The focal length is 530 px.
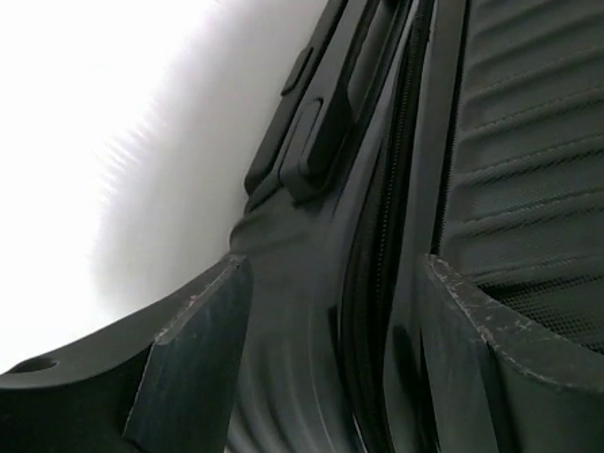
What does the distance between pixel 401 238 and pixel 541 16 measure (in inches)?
3.65

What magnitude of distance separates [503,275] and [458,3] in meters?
0.124

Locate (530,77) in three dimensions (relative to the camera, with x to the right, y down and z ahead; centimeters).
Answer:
(7.4, -4.8, 16.3)

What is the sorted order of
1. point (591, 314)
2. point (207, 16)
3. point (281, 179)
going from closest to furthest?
point (591, 314) → point (281, 179) → point (207, 16)

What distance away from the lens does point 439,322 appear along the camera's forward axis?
0.111 metres

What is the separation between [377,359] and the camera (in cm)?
15.3

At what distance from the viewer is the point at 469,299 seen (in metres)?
0.102

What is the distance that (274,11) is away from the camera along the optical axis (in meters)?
0.330

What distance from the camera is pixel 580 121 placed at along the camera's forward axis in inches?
5.64

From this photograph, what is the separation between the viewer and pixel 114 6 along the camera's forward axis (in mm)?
250

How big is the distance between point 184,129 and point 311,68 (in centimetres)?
7.1

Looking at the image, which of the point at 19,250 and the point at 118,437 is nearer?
the point at 118,437

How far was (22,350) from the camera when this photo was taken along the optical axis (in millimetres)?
196

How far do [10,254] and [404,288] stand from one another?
0.467ft

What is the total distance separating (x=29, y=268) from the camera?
0.664ft

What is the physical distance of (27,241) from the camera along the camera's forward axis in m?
0.204

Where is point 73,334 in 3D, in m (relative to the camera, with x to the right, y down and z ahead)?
(-0.086, 0.041, 0.208)

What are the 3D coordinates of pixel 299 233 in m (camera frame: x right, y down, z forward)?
(-0.001, 0.003, 0.201)

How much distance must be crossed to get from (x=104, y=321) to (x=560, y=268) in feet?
0.561

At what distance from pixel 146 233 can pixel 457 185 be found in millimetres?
141

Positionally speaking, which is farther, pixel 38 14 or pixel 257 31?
pixel 257 31

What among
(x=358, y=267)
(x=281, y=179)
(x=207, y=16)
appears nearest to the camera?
(x=358, y=267)

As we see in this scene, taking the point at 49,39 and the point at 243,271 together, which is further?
the point at 49,39
